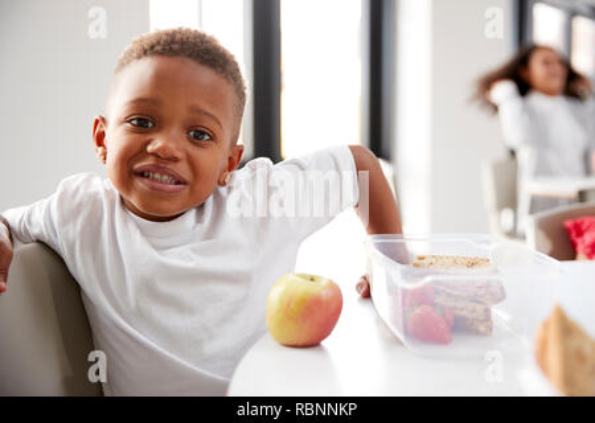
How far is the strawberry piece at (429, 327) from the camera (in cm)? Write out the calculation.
Endpoints: (407, 326), (451, 326)
Actual size ≈ 4.2 cm
Size in pixels = 451 - 407 = 44 px
Focal length ≈ 550 px
Distance from the camera = focal length × actual size / size in pixels = 550 × 4.2 / 44 = 52.5 cm
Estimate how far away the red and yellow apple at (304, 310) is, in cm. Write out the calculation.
Endpoints: (266, 310), (342, 310)
Actual size ≈ 7.5 cm
Size in pixels = 342 - 266 = 76 px
Distance from the camera = focal length × actual size / size in pixels = 550 × 7.5 / 76 = 54.3 cm
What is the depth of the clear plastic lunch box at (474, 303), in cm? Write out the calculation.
Endpoints: (370, 296), (556, 296)
Actual size ≈ 18.0 cm
Size in pixels = 556 - 370 = 186 px
Distance from the camera = focal length × actual size / size in pixels = 550 × 18.0 / 186 = 53.2 cm
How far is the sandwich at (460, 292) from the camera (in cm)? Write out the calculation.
Endpoints: (402, 298), (504, 298)
Actual size ≈ 9.8 cm
Size in pixels = 504 - 402 = 102 px
Distance from the camera = focal length × actual size / size in pixels = 550 × 9.8 / 102 = 52.8 cm
